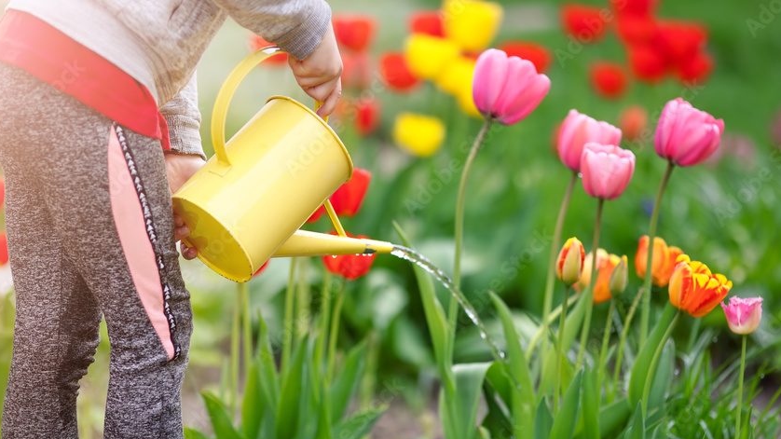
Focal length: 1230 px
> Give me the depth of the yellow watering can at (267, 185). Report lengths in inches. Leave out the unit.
46.3
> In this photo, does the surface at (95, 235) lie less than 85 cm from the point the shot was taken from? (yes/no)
no
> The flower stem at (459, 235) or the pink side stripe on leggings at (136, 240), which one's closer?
pink side stripe on leggings
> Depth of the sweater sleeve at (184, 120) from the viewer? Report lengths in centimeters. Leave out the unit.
126.7
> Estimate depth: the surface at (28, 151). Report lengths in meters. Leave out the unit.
1.110
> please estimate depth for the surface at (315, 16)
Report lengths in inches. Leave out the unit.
45.3
